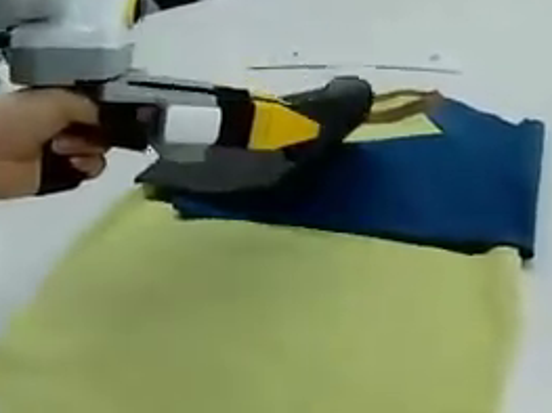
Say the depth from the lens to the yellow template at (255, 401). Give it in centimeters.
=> 21.4 cm
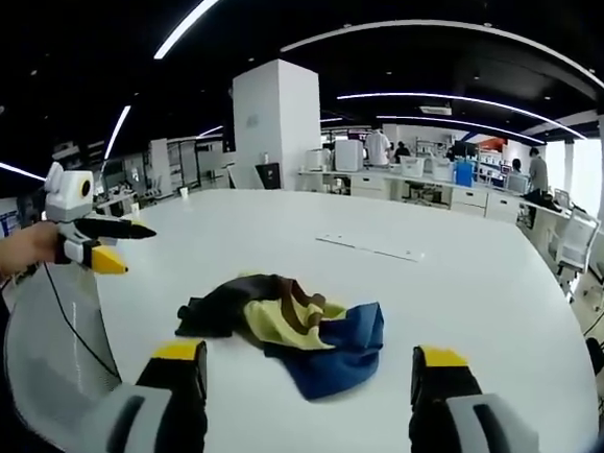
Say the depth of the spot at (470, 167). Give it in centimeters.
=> 175.8 cm
